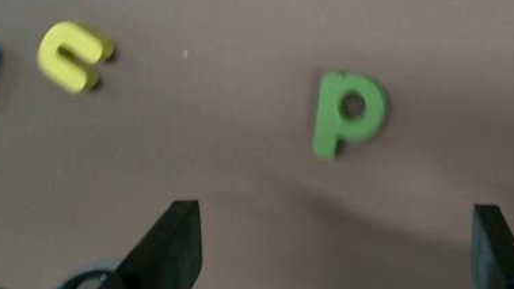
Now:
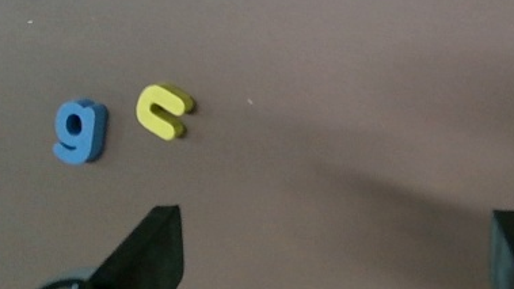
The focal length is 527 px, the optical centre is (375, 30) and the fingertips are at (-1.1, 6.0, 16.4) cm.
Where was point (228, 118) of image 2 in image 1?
[157, 71]
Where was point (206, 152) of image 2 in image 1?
[124, 111]
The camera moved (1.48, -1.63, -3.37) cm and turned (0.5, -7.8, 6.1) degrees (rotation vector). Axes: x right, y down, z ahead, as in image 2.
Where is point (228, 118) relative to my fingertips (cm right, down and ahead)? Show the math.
Match in image 1: (157, 71)
Lens distortion: small
With the camera's turn undone = (157, 71) rotated by (-0.5, 7.8, -6.1) degrees = (242, 92)
Disparity in y = 92 − 118 = -26 px
Pixels from centre = 92 − 30 = 62 px
Depth = (focal length × move down − pixels from centre × move ahead) / disparity = (527 × (-1.63) − 62 × (-3.37)) / (-26) = (-859.01 − (-208.94)) / (-26) = -650.07 / (-26) = 25.0 cm
Right of the camera = (x − centre x) × depth / focal length = (228 − 375) × 25.0 / 527 = -7.0 cm
Down from the camera = (y − centre y) × depth / focal length = (118 − 30) × 25.0 / 527 = 4.2 cm
Offset = (right, down, depth) − fingertips = (-7.0, 4.2, 25.0) − (-1.1, 6.0, 16.4) = (-5.9, -1.8, 8.6) cm
Between the fingers? no
